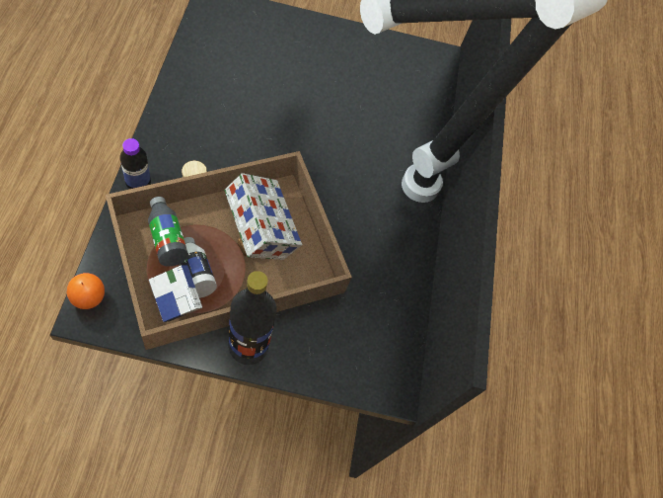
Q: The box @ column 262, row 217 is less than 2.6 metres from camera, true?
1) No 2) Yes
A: 2)
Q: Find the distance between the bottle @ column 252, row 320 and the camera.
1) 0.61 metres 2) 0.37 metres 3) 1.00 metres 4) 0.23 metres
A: 3)
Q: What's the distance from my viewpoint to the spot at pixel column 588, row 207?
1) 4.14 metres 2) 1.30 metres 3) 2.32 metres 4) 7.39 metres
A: 3)
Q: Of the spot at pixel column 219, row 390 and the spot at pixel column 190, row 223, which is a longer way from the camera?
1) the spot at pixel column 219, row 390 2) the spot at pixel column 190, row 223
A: 1)
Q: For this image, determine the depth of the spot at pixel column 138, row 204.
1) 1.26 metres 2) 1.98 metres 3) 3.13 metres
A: 1)
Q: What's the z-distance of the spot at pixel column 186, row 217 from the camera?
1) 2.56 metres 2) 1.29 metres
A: 2)
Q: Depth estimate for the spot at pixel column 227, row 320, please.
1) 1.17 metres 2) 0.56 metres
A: 1)
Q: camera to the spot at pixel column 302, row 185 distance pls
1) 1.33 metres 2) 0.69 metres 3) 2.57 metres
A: 1)
